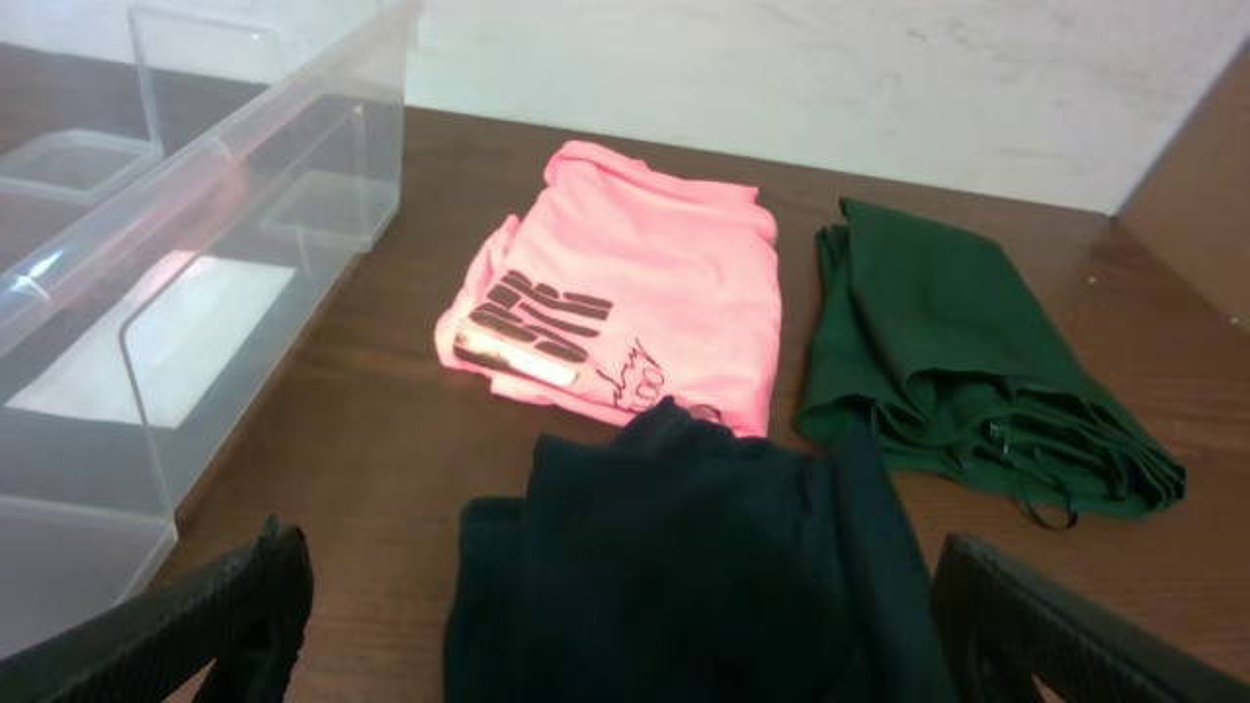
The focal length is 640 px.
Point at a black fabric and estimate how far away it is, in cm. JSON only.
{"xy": [696, 569], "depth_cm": 24.3}
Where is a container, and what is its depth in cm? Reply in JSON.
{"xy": [276, 184], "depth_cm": 25.8}
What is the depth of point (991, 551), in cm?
8.4
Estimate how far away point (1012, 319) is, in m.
0.403
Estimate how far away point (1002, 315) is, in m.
0.401
